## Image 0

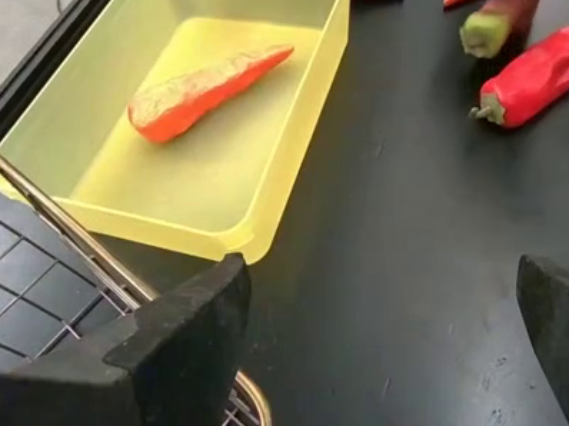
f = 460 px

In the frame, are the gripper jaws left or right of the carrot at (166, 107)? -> right
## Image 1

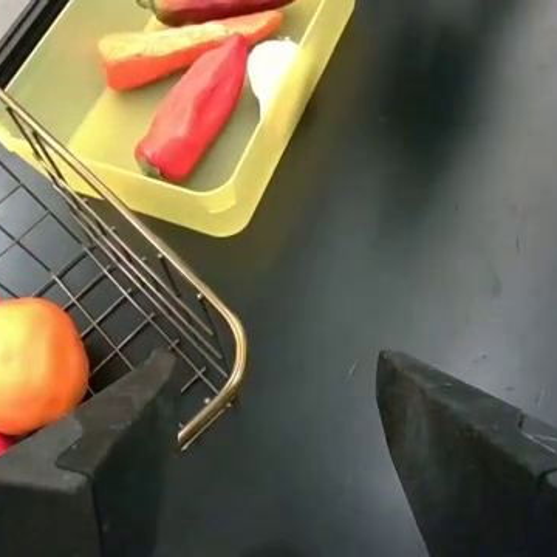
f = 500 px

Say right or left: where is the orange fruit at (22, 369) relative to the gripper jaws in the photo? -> left
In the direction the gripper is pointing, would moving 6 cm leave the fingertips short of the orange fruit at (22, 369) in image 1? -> yes
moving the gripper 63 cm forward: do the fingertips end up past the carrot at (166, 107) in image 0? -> yes
